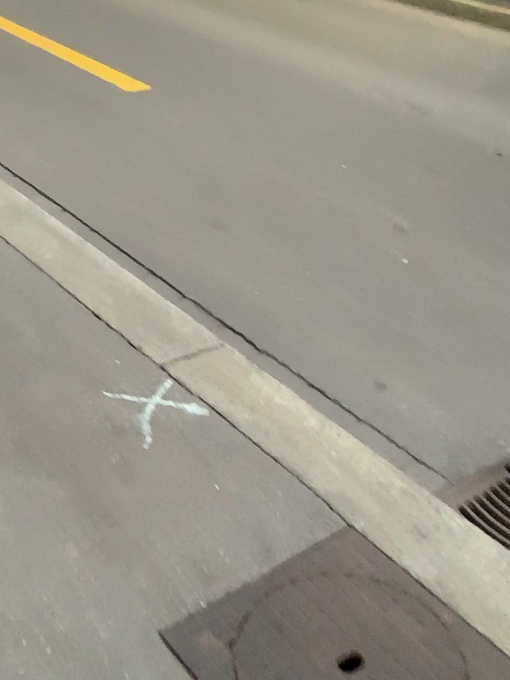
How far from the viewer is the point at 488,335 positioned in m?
2.89

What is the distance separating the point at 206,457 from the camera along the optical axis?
2.14 metres

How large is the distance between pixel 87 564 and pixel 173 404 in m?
0.61

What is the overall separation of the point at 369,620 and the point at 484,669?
0.77 feet

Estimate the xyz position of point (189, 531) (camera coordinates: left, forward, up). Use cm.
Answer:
(14, 190, -42)

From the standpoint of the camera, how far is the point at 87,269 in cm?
295

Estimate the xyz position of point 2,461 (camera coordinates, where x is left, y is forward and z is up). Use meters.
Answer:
(0.59, 2.04, -0.29)

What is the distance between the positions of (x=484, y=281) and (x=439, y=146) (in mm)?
1495

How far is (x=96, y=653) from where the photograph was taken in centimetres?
159

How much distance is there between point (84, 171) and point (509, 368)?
2.13 meters

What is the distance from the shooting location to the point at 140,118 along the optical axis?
4624 millimetres

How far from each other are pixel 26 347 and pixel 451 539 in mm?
1288

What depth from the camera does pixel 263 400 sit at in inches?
93.6

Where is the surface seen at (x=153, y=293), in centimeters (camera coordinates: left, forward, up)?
(34, 290, 15)

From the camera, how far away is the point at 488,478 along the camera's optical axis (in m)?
2.30

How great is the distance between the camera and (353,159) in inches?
167

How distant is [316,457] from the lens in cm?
217

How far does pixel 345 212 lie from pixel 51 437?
196 centimetres
